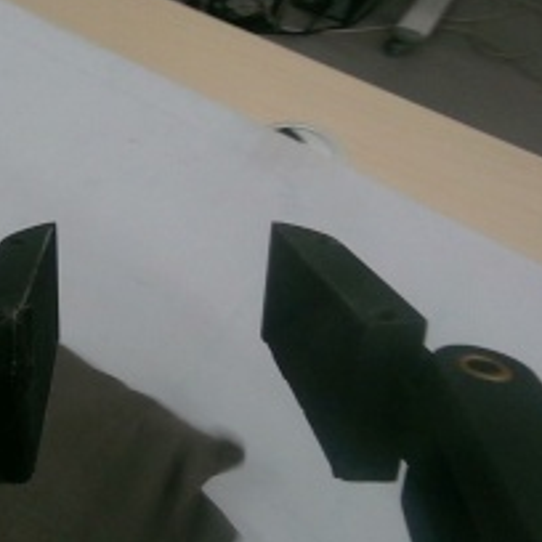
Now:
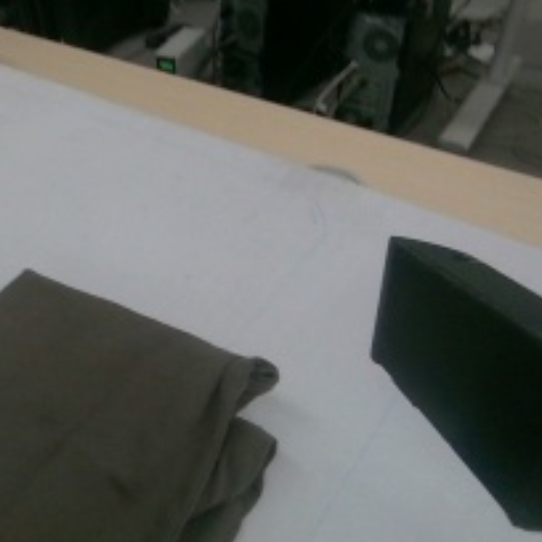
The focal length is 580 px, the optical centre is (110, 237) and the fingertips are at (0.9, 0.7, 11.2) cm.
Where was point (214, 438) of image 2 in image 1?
[169, 532]
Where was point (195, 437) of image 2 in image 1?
[148, 532]
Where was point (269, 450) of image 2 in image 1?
[228, 539]
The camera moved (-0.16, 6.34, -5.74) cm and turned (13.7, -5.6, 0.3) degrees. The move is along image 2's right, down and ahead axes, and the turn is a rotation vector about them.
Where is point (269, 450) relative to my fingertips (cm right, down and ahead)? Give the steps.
Match in image 1: (228, 539)
Lens distortion: small
Without the rotation = (228, 539) rotated by (-13.7, 5.6, -0.3) degrees = (319, 757)
Disparity in y = 757 − 450 = 307 px
Pixels from centre = 757 − 237 = 520 px
Depth = (focal length × move down − pixels from centre × move ahead) ÷ disparity = (580 × 6.34 − 520 × (-5.74)) ÷ 307 = (3677.2 − (-2984.8)) ÷ 307 = 6662 ÷ 307 = 21.7 cm
Right of the camera = (x − centre x) × depth ÷ focal length = (269 − 110) × 21.7 ÷ 580 = 5.9 cm
Down from the camera = (y − centre y) × depth ÷ focal length = (450 − 237) × 21.7 ÷ 580 = 8.0 cm
From the fingertips = (right, down, depth) − fingertips = (5.9, 8.0, 21.7) − (0.9, 0.7, 11.2) = (5.0, 7.3, 10.5) cm
Would the fingertips close on that exact spot? no
